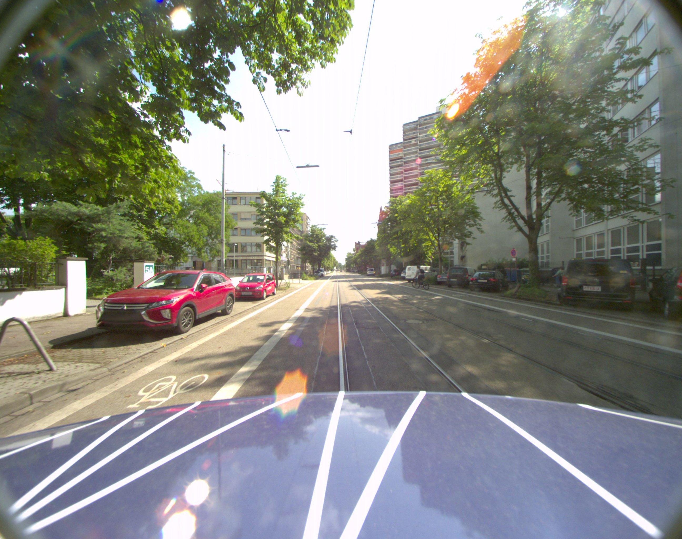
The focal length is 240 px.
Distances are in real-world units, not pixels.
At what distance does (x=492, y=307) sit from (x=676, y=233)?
1251 centimetres

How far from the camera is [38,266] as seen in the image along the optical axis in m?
7.41

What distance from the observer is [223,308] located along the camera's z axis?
831 cm

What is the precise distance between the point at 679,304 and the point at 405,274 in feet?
96.0

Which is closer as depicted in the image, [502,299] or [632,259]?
[502,299]

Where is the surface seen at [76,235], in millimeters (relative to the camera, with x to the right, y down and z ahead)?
(-18074, -2501, 16303)

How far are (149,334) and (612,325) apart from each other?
40.6 feet

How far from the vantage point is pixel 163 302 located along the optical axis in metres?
5.80

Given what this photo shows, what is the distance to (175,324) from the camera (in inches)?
231

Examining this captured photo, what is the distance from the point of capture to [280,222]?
646 inches

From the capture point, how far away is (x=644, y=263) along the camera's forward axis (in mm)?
13439

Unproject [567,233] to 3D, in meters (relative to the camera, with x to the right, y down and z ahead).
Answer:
(21.72, -3.71, 23.13)

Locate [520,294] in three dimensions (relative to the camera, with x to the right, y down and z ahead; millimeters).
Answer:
(9025, 1124, 12147)

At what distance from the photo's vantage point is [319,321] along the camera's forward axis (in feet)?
25.8

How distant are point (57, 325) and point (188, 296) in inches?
184

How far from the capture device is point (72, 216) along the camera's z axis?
13.7 meters

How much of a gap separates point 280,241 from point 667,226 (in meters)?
23.6

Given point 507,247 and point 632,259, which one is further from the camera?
point 507,247

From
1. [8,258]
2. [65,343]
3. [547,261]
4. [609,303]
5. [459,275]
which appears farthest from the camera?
[547,261]

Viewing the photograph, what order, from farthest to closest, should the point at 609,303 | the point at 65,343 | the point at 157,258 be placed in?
1. the point at 157,258
2. the point at 609,303
3. the point at 65,343

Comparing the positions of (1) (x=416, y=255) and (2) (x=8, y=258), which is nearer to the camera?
(2) (x=8, y=258)

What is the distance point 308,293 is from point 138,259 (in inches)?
444

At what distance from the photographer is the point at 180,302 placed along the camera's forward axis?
6098mm
